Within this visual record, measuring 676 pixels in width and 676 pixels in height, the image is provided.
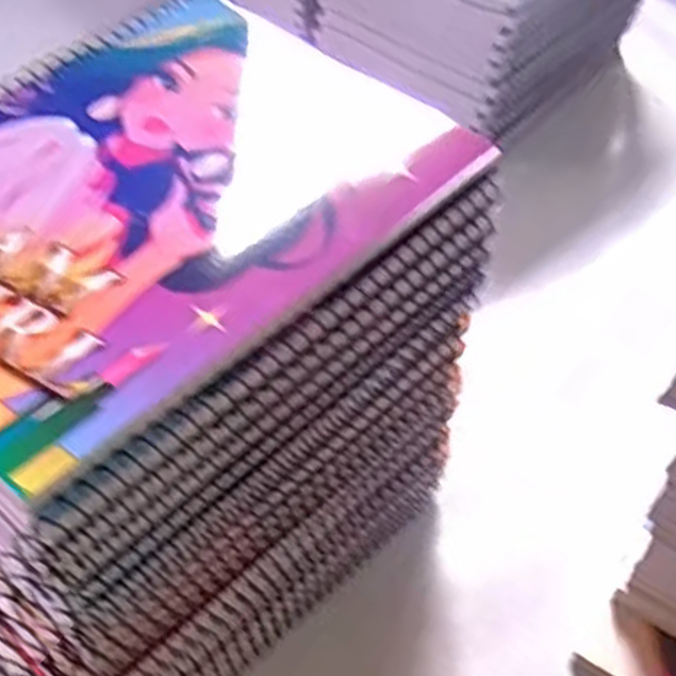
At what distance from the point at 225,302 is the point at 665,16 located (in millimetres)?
576

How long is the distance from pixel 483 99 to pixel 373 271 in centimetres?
35.6

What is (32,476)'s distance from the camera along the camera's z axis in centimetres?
21.9

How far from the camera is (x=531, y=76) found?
64.0cm

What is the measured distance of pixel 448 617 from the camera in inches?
16.33

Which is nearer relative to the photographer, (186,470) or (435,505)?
(186,470)

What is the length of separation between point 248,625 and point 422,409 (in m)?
0.112

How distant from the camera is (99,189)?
0.296 metres

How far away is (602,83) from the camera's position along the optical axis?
2.291ft

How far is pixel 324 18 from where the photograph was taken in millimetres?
664

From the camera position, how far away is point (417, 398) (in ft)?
1.214

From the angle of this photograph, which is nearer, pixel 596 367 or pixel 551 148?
pixel 596 367

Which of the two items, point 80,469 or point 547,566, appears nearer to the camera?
point 80,469

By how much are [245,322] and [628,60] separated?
560 millimetres

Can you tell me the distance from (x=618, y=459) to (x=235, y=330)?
0.291 metres

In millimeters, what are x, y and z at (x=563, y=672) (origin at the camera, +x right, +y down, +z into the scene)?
(96, 144, 402)

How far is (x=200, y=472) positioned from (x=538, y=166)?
1.509 feet

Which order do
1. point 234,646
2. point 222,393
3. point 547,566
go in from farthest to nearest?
point 547,566, point 234,646, point 222,393

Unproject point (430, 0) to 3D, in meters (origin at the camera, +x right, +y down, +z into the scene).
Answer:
(0.057, -0.212, 0.601)

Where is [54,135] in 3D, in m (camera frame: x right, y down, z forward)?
(-0.097, -0.069, 0.310)

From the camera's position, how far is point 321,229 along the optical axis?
0.285m

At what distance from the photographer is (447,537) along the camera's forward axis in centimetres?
44.1

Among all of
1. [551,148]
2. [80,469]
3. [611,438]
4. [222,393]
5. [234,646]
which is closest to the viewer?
[80,469]
